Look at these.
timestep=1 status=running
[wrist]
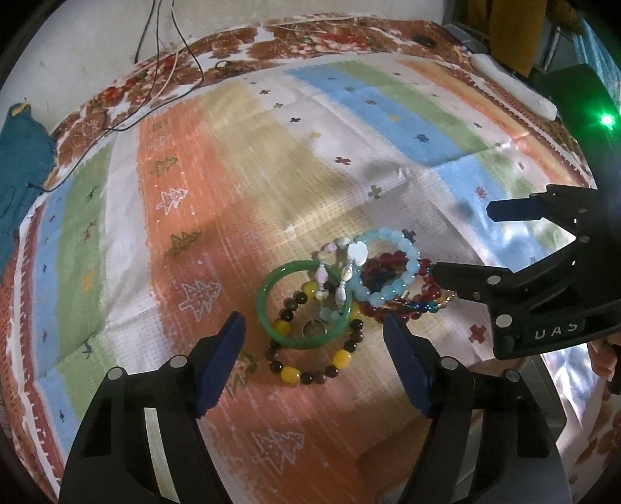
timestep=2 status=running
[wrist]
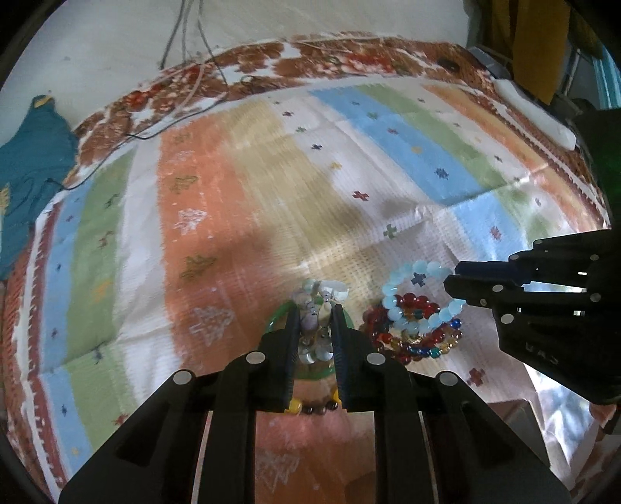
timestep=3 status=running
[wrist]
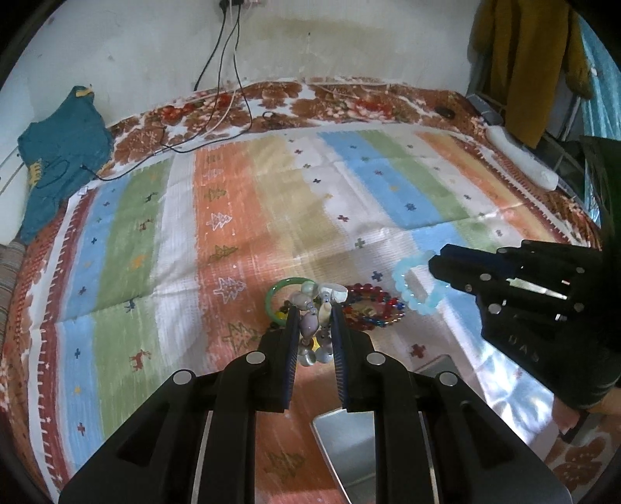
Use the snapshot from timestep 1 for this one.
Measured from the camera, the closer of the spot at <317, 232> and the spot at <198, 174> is the spot at <317, 232>.
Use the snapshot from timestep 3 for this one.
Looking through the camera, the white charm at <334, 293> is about 0.124 metres away.
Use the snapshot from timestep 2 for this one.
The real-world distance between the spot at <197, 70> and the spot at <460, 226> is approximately 0.772 metres.
